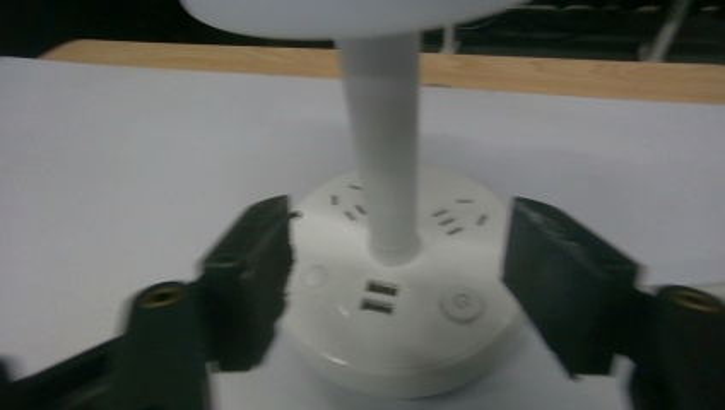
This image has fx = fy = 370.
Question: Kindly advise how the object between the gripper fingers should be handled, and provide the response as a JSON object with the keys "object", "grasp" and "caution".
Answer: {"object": "white device with a round base and a central column", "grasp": "close the fingers gently around the upright column and keep the device level", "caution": "avoid pressing the button or inserting anything into the sockets"}

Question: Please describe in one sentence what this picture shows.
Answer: A round white device with a central column, power sockets and USB ports stands on a white surface between two dark gripper fingers.

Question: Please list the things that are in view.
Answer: In view are a white device with a round base, two dark gripper fingers, a white surface and a strip of light wood.

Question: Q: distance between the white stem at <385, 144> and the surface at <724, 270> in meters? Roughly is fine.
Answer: 0.18

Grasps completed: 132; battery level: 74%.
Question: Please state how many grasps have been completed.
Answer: A total of 132 grasps have been completed.

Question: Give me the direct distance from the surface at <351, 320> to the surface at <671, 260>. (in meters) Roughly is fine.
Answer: 0.16

